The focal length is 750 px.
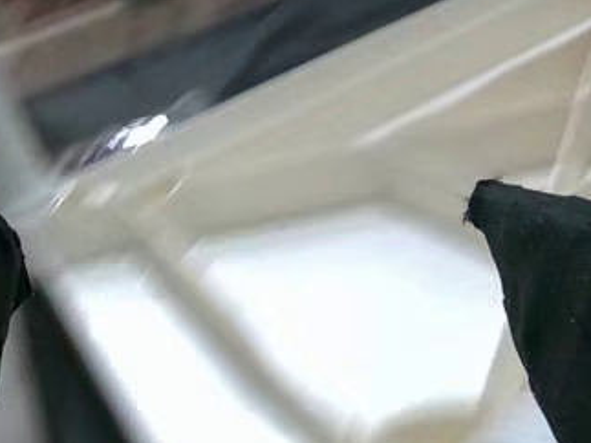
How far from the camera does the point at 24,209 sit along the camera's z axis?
0.399 meters

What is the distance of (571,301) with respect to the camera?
8.8cm

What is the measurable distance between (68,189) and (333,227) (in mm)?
156

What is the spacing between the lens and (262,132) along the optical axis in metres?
0.436

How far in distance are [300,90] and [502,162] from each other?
0.147 m

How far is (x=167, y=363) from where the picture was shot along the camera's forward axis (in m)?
0.304

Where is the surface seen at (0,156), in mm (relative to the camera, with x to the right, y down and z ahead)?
(-162, -35, 393)

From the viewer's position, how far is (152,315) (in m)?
0.335

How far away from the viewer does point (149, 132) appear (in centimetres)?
54.0

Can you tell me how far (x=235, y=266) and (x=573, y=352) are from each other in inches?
11.22

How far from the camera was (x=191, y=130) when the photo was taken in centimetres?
44.8

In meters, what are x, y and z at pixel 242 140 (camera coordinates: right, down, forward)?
(-0.031, -0.047, 0.433)

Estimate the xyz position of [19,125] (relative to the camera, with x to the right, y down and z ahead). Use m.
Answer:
(-0.156, -0.054, 0.403)

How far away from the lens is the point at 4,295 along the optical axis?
0.095 metres

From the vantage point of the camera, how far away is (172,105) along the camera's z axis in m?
0.584
